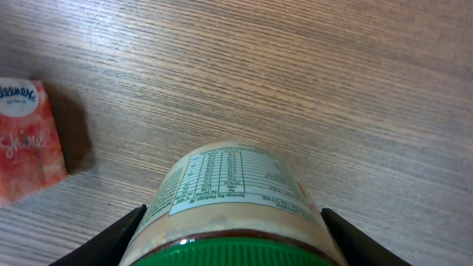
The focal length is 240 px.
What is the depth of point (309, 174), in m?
0.17
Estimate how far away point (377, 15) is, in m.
0.16
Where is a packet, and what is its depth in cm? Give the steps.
Position in the image: (32, 158)
Endpoints: (33, 80), (33, 193)
Apparent size = 193 − 80 = 113 px
Physical size ≈ 7.5 cm
Depth = focal length × physical size ÷ apparent size = 240 × 7.5 ÷ 113 = 15.9 cm
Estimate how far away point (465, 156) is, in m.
0.17
